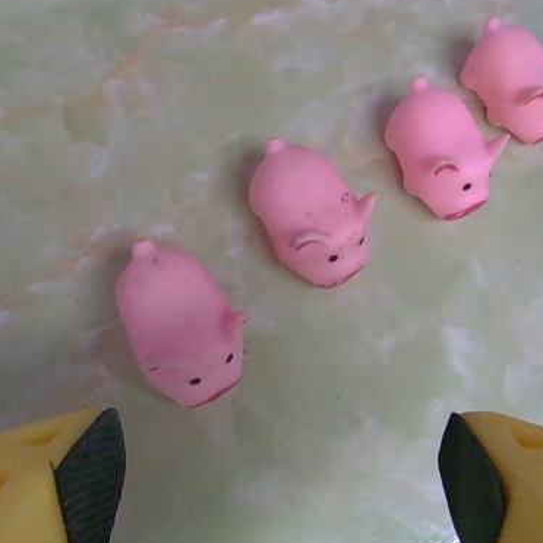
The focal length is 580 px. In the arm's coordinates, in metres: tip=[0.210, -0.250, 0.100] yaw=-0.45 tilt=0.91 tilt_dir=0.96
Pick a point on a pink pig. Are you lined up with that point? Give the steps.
Pink pig: pixel (523, 88)
Going straight down, the gripper lands at: (228, 427)
Error right in the image ≈ 0.101 m
Error up in the image ≈ 0.119 m
Image right, in the arm's axes = (cos(yaw), sin(yaw)) = (cos(-0.45), sin(-0.45)) = (0.900, -0.435)
Image up, in the arm's axes = (-sin(yaw), cos(yaw)) = (0.435, 0.900)
Move = error right × image right + error up × image up = 0.101 × (0.900, -0.435) + 0.119 × (0.435, 0.900) = (0.143, 0.063) m
Target = tip + move = (0.210, -0.250) + (0.143, 0.063) = (0.353, -0.187) m
Length of the move = √(0.143² + 0.063²) = 0.156 m
Lined up (within 0.02 m)? 0.156 ≥ 0.02, so no
